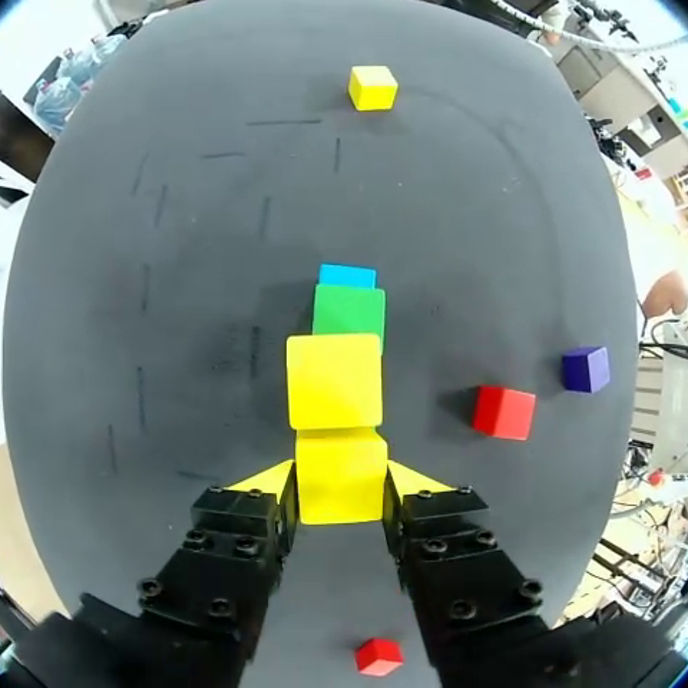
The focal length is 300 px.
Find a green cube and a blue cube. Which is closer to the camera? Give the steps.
Green cube: at (346, 308), depth ≈ 12.6 cm
Blue cube: at (346, 275), depth ≈ 15.7 cm
Compare the depths: 12.6 < 15.7
Closer: green cube
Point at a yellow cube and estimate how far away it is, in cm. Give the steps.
Location: (333, 369)
Endpoints: (332, 334), (335, 427)
Apparent size = √((335 - 332)² + (427 - 334)²) = 93 px
Physical size ≈ 3.0 cm
Depth = focal length × physical size / apparent size = 300 × 3.0 / 93 = 9.7 cm
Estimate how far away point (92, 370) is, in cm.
17.2
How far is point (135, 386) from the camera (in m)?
0.175
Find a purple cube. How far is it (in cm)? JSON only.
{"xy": [585, 366], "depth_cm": 17.1}
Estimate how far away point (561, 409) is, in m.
0.196
